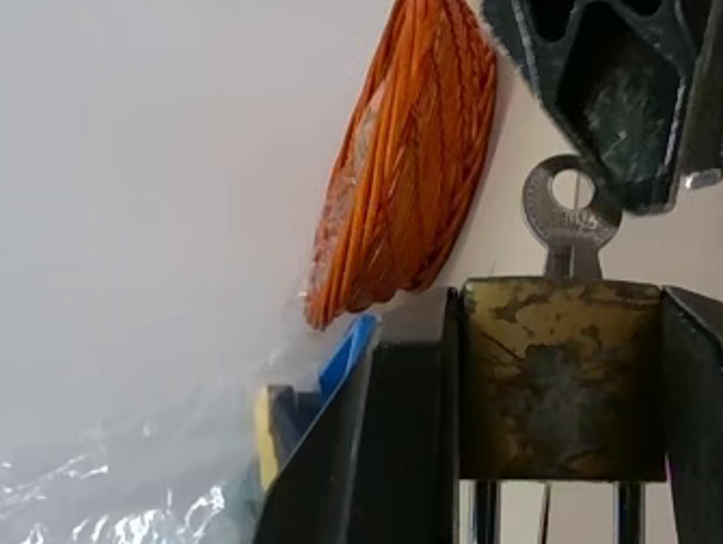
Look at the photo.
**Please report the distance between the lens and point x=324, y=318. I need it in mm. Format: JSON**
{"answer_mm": 556}

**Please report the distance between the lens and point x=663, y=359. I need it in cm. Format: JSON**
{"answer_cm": 9.6}

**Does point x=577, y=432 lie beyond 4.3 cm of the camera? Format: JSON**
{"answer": true}

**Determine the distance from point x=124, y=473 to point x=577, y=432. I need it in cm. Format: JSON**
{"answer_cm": 48.7}

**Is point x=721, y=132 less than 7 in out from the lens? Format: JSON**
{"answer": true}

